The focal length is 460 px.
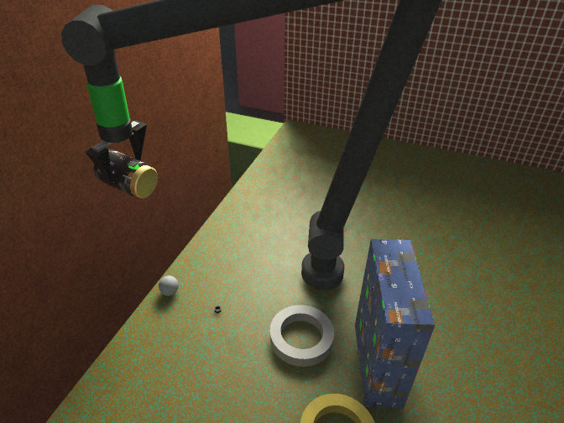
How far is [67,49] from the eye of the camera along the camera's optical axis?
64.1 cm

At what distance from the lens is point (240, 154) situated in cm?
203.7

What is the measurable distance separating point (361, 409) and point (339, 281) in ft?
0.873

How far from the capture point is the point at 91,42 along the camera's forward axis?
63.1 centimetres

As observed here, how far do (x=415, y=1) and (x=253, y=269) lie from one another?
23.23 inches

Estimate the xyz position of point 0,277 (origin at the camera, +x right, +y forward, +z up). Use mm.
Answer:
(-536, 834, -126)

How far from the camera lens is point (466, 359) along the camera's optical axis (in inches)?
32.09

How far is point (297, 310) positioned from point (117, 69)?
523mm

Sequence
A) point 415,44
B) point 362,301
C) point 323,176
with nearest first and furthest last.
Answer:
1. point 415,44
2. point 362,301
3. point 323,176

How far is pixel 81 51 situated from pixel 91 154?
0.556 feet

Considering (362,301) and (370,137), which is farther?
(362,301)

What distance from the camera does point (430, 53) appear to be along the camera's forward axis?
117.7 centimetres

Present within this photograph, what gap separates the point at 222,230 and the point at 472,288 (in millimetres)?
542

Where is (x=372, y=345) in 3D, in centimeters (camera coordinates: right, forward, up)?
(13.4, 69.3, -20.0)

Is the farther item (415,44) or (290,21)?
(290,21)

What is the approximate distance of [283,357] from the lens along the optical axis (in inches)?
31.39

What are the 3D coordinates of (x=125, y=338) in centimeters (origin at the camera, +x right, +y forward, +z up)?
(-29.1, 83.1, -23.7)

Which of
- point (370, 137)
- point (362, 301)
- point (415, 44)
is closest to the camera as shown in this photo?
point (415, 44)

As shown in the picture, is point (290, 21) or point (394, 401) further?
point (290, 21)

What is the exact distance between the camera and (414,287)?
64.6 cm

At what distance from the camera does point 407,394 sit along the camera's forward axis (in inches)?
28.14

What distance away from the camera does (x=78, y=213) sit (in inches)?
39.09

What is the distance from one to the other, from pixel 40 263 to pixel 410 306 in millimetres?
740
